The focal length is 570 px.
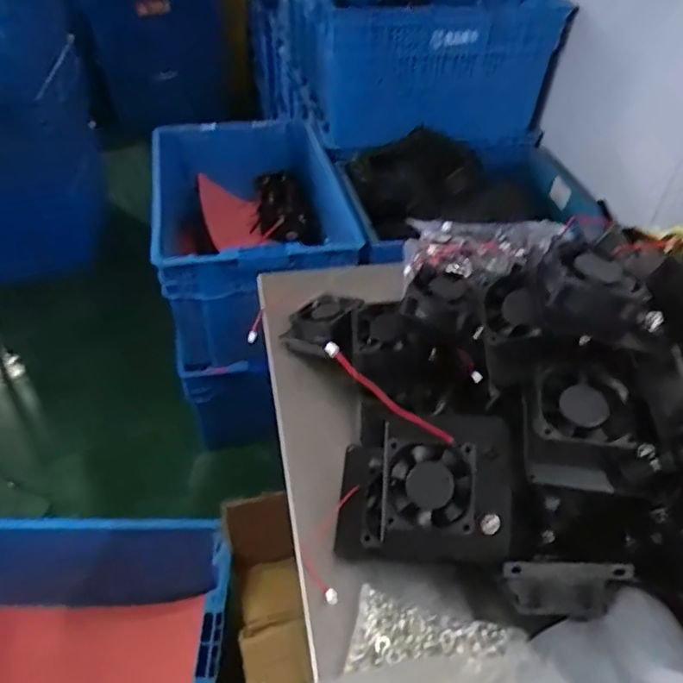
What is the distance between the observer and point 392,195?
1336 millimetres

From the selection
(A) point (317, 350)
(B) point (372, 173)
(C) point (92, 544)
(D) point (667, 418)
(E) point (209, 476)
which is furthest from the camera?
(E) point (209, 476)

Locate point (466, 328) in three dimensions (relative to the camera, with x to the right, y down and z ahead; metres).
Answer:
(0.107, -0.011, 0.489)

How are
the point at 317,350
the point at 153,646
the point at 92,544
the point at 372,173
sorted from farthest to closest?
1. the point at 372,173
2. the point at 153,646
3. the point at 92,544
4. the point at 317,350

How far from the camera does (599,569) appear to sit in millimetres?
375

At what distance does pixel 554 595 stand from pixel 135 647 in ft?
3.429

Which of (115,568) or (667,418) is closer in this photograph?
(667,418)

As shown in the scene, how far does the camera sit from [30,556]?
1011mm

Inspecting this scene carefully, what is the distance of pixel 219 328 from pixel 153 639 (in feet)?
2.093

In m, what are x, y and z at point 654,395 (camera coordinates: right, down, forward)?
(0.210, 0.036, 0.383)

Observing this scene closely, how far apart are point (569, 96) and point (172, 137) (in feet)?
3.250

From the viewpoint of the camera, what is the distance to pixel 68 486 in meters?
1.432

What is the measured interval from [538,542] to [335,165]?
1.071 meters

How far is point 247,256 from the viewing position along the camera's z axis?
1.082 m

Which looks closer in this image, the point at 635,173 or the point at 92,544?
the point at 92,544

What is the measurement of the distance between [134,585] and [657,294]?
1078mm

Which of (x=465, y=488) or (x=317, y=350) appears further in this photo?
(x=317, y=350)

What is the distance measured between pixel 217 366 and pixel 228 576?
0.477 metres

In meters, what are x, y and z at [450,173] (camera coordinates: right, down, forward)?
(0.254, -0.391, 1.331)

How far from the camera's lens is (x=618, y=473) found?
0.378 metres

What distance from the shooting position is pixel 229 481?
1441 millimetres

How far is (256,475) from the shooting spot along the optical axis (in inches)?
57.77

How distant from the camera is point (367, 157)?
4.318 ft
